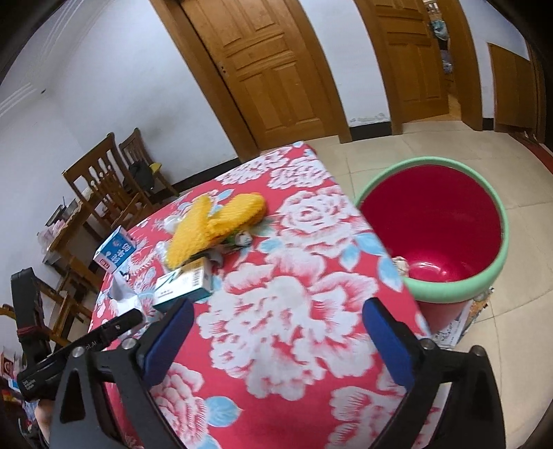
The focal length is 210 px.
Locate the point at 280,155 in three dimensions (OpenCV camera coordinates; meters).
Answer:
(0.008, -0.180, 0.426)

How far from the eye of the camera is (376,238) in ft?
0.651

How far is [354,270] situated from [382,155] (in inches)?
54.18

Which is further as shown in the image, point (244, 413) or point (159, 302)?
point (159, 302)

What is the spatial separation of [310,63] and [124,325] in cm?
186.0

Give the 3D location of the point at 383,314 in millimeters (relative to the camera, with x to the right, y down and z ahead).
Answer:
(52, 36, 89)

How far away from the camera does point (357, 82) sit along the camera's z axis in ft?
3.697

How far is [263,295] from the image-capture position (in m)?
0.208

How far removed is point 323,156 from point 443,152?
919mm

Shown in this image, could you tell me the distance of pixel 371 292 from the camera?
0.164 meters

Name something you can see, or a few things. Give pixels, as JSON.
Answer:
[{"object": "red bin", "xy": [483, 286]}]

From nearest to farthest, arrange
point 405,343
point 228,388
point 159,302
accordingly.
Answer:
point 405,343, point 228,388, point 159,302

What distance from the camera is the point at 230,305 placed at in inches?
8.50

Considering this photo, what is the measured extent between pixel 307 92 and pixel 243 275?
1.772m

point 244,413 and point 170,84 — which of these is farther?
point 170,84

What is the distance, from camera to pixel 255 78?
143.0 cm

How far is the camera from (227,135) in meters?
1.642

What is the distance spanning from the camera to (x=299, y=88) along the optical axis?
1.429 metres
